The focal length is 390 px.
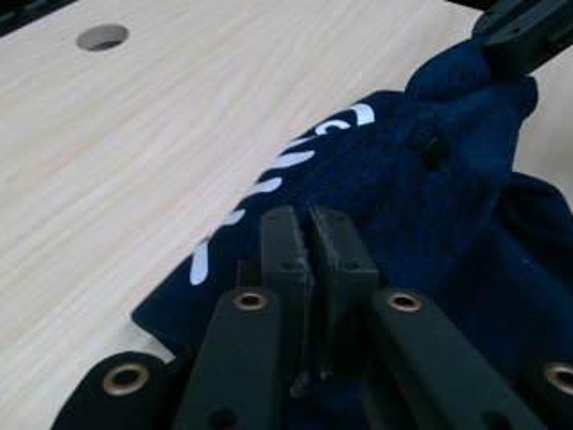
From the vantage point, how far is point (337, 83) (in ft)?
1.056

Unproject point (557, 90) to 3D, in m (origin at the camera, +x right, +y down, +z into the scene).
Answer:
(0.218, -0.100, 0.322)

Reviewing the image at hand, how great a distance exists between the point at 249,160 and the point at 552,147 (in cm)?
21.5

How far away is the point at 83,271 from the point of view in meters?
0.217

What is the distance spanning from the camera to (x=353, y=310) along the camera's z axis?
8.0cm

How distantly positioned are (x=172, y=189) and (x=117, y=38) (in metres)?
0.216

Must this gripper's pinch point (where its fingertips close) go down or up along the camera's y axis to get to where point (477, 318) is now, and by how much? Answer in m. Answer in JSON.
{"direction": "down", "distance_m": 0.044}

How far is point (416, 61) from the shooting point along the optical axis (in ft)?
1.125

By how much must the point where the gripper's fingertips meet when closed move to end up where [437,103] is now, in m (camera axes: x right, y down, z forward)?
(0.053, -0.050, 0.036)

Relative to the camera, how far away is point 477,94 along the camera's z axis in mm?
162

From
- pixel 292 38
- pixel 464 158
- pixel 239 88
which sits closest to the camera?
pixel 464 158

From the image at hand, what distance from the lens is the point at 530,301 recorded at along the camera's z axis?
192 millimetres

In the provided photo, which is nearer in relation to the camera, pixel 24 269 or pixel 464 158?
pixel 464 158

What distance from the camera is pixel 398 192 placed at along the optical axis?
0.123m

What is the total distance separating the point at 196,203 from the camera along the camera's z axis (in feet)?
0.810

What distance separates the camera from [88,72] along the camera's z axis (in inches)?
13.03

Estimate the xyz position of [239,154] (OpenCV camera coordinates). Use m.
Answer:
(-0.034, -0.042, 0.273)

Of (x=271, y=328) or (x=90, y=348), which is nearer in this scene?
(x=271, y=328)

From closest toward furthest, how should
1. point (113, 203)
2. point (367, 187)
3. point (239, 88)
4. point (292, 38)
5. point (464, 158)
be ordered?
point (367, 187) < point (464, 158) < point (113, 203) < point (239, 88) < point (292, 38)

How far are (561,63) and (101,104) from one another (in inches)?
15.31

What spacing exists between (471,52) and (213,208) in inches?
6.29

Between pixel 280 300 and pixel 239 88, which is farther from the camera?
pixel 239 88

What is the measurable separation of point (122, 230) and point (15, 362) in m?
0.087

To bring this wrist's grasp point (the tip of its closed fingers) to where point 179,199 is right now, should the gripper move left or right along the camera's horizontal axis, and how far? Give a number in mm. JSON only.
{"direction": "left", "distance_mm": 73}

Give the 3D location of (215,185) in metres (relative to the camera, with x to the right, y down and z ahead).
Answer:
(-0.047, -0.020, 0.256)

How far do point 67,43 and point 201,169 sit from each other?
22.1 cm

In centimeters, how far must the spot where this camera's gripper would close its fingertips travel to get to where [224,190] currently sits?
14.8
